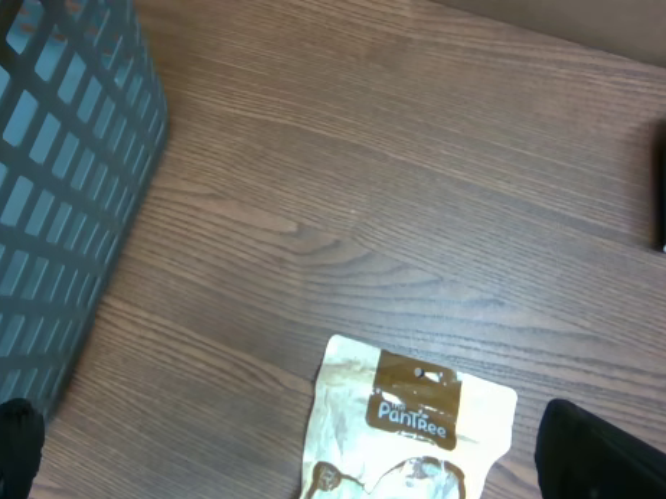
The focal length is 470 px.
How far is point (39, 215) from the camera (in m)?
0.26
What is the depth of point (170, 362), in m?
0.41
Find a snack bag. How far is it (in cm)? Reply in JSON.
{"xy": [413, 420], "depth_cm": 36.1}
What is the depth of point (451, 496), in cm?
35.8
